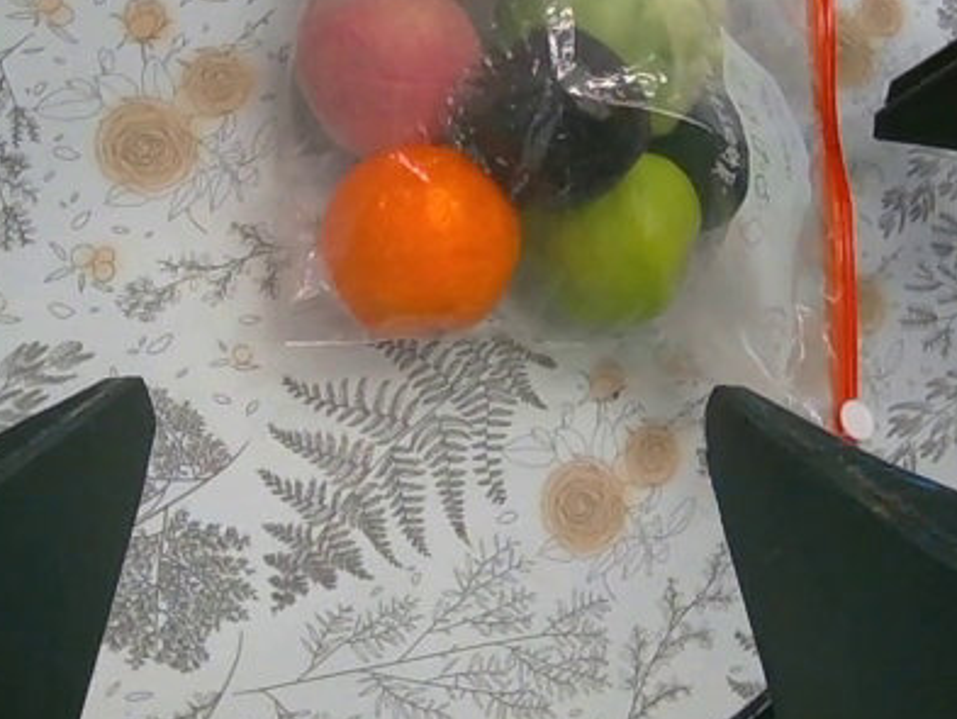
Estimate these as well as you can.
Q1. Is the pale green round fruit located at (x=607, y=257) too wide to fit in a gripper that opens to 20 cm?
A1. No

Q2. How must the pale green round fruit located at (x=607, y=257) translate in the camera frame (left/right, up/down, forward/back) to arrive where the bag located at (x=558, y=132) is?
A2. 2.0 cm left, 4.4 cm up, 1.5 cm back

